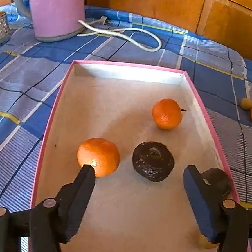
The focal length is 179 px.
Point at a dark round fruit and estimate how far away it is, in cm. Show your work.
Position in the image: (153, 161)
Edges: (134, 149), (171, 171)
Apparent size = sqrt((171 - 134)**2 + (171 - 149)**2) = 43 px
Physical size ~ 4.3 cm
Depth = focal length * physical size / apparent size = 179 * 4.3 / 43 = 17.9 cm
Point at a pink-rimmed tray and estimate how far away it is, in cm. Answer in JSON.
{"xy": [200, 104], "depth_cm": 23.6}
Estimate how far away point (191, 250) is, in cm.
13.1
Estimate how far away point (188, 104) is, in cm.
26.5
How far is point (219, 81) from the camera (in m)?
0.35
